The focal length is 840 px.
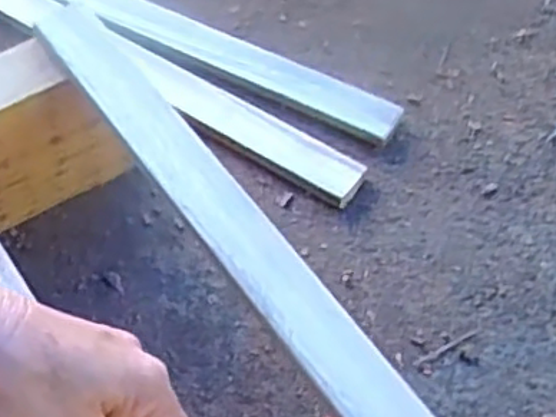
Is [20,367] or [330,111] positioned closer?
[20,367]

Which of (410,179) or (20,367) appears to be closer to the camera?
(20,367)

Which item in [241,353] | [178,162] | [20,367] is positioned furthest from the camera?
[241,353]

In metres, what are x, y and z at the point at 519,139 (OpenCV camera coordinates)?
(0.173, -0.049, 0.615)

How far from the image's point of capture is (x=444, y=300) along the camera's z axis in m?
0.53

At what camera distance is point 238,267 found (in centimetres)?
40.5

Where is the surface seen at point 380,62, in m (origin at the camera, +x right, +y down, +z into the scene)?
(0.077, -0.110, 0.648)

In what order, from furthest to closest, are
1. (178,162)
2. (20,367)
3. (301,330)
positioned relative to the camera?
(178,162), (301,330), (20,367)

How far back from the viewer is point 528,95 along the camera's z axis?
63.9cm

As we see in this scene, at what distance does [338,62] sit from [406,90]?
56mm

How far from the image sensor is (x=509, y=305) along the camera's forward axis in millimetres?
534

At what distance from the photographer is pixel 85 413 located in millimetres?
300

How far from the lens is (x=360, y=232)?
0.56 m

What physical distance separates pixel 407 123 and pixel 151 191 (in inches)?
7.55

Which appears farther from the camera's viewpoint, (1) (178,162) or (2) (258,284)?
(1) (178,162)

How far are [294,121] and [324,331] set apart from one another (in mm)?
255

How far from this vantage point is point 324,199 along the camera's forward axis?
0.57 metres

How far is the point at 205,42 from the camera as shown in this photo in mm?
649

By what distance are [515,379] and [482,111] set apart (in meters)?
0.21

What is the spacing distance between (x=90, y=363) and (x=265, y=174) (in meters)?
0.30

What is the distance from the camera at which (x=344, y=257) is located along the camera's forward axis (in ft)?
1.81

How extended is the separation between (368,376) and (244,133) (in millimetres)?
260

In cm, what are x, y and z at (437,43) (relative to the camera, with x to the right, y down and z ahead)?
(12.2, -12.6, 66.1)
